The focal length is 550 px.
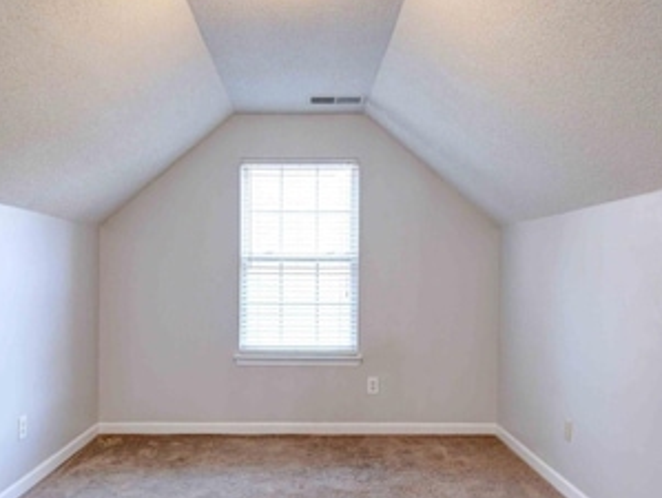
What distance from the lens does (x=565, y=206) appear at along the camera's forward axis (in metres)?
3.21

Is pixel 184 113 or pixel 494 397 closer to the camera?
pixel 184 113

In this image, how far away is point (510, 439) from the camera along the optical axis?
3908mm

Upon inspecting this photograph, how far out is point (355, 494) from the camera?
2984mm

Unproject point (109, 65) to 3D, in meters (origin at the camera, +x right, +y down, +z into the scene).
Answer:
(-0.98, -0.80, 2.42)

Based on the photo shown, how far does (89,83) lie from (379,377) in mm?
2826

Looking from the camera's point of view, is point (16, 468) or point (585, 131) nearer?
point (585, 131)

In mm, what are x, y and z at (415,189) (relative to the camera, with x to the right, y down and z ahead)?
(618, -434, 4263)

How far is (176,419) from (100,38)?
9.28 feet

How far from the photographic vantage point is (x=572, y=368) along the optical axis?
311 centimetres

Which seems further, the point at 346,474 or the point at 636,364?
the point at 346,474

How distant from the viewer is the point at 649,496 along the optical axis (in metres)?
2.34

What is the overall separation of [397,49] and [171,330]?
8.36 ft

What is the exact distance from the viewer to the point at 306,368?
4.13m

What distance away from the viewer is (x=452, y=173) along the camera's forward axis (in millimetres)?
3959

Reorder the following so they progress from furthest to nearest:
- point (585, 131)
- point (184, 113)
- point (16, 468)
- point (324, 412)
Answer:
point (324, 412) → point (184, 113) → point (16, 468) → point (585, 131)

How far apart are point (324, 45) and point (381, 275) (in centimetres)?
185

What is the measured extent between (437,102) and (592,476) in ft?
6.91

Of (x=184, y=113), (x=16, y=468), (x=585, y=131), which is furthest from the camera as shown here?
(x=184, y=113)

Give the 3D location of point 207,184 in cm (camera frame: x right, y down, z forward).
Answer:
(-96, -47, 415)

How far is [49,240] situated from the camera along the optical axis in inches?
133

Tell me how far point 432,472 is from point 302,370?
48.9 inches

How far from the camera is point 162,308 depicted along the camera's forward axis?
13.4 feet
